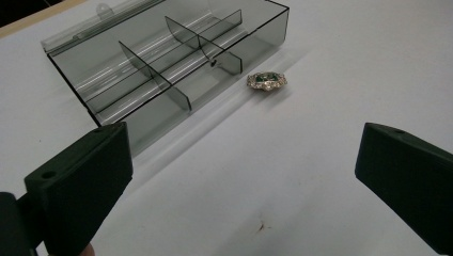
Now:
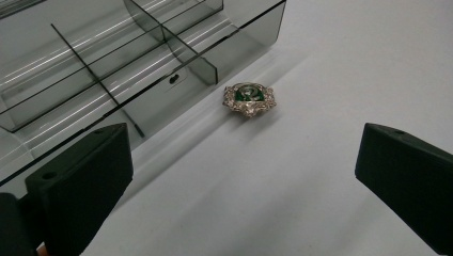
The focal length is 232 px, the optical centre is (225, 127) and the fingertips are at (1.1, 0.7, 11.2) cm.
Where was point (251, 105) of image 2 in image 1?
[269, 83]
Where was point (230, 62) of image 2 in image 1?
[249, 59]
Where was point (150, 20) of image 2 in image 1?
[188, 34]
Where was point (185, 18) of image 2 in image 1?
[212, 32]
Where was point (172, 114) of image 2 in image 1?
[209, 96]
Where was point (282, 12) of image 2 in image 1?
[287, 18]
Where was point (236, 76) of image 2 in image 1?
[255, 68]
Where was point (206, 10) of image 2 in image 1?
[228, 24]
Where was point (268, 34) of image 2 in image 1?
[277, 36]
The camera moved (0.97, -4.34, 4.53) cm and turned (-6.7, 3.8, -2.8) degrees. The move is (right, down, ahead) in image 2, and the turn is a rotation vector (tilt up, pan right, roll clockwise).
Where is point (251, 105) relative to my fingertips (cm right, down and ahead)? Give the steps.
In image 1: (269, 83)
Lens distortion: small
Corrected for the turn = (269, 83) rotated by (6.7, -3.8, 2.8) degrees = (257, 57)
Shift in y = 57 − 105 = -48 px
Pixels from centre = 57 − 127 = -70 px
Depth = (focal length × move down − pixels from centre × move ahead) ÷ shift = (232 × (-4.34) − (-70) × 4.53) ÷ (-48) = (-1006.88 − (-317.1)) ÷ (-48) = -689.78 ÷ (-48) = 14.4 cm
Right of the camera = (x − centre x) × depth ÷ focal length = (251 − 225) × 14.4 ÷ 232 = 1.6 cm
Down from the camera = (y − centre y) × depth ÷ focal length = (105 − 127) × 14.4 ÷ 232 = -1.4 cm
Offset = (right, down, depth) − fingertips = (1.6, -1.4, 14.4) − (1.1, 0.7, 11.2) = (0.5, -2.1, 3.2) cm
If I closed now, would that point be between the fingertips? no
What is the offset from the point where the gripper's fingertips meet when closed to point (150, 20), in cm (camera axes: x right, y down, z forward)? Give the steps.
In image 1: (188, 34)
Lens distortion: small
Corrected for the turn = (188, 34) rotated by (6.7, -3.8, 2.8) degrees = (175, -3)
Shift in x = 175 − 150 = 25 px
Pixels from centre = 175 − 225 = -50 px
Depth = (focal length × move right − pixels from centre × move ahead) ÷ shift = (232 × 0.97 − (-50) × 4.53) ÷ 25 = (225.04 − (-226.5)) ÷ 25 = 451.54 ÷ 25 = 18.1 cm
Right of the camera = (x − centre x) × depth ÷ focal length = (150 − 225) × 18.1 ÷ 232 = -5.9 cm
Down from the camera = (y − centre y) × depth ÷ focal length = (20 − 127) × 18.1 ÷ 232 = -8.3 cm
Offset = (right, down, depth) − fingertips = (-5.9, -8.3, 18.1) − (1.1, 0.7, 11.2) = (-7.0, -9.0, 6.9) cm
If I closed now, would that point be between the fingertips? no
